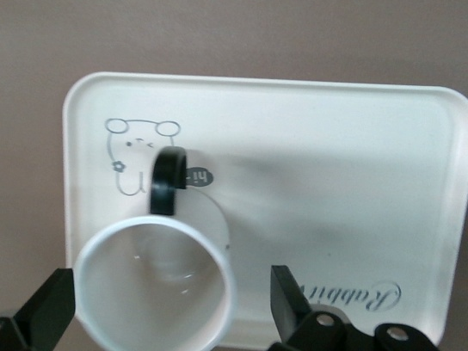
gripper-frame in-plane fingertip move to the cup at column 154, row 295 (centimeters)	left 2.2 / down 6.2
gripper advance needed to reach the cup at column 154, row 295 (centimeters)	9.2
